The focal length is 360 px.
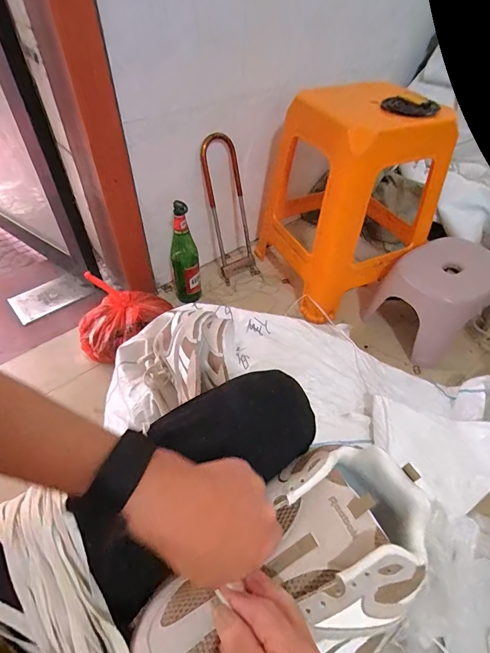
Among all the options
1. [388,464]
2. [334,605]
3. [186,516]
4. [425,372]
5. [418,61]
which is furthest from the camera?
[418,61]

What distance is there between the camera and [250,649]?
0.704 feet

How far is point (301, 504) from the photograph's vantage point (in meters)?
0.305

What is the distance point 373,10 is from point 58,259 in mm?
1306

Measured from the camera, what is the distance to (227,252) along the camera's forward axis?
113.3 centimetres

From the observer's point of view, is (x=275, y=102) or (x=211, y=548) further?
(x=275, y=102)

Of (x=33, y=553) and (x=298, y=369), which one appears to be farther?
(x=298, y=369)

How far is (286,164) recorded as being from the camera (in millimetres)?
972

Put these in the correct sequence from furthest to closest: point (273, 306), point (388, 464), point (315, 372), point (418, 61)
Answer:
point (418, 61)
point (273, 306)
point (315, 372)
point (388, 464)

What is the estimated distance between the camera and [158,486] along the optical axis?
206mm

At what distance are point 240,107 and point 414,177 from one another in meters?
0.605

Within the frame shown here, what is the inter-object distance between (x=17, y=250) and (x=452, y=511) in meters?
1.294

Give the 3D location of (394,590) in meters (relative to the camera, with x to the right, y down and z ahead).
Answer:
(0.114, 0.201, 0.277)

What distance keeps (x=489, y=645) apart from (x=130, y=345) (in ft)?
2.458

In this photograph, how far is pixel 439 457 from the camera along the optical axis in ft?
2.284

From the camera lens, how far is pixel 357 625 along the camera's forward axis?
269mm

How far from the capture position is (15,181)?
1342 millimetres

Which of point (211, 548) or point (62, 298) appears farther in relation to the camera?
point (62, 298)

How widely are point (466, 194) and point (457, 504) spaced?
3.251ft

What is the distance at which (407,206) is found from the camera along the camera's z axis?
3.830 feet

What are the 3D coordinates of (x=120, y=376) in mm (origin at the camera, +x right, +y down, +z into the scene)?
(-237, 95, 692)

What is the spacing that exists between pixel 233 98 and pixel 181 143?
13.84 inches

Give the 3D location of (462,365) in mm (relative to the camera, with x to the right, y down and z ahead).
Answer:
(532, 97, 890)
